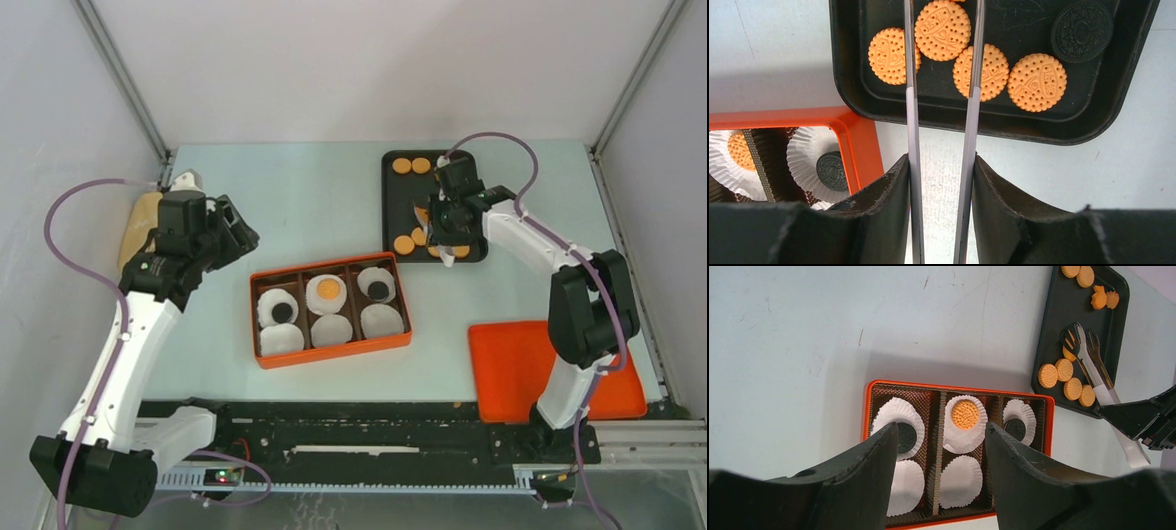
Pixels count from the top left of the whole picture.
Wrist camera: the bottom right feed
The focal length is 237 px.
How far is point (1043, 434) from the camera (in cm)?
42.9
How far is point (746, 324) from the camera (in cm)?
28.9
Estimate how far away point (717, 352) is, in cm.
27.9
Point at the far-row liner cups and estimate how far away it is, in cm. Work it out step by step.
Location: (961, 474)
Edges: (960, 507), (962, 455)
Size in the image = sqrt((962 - 960)^2 + (507 - 455)^2) = 52 px
True size: about 8.3 cm
Distance from the camera = focal length * true size / size in the image = 237 * 8.3 / 52 = 37.8 cm
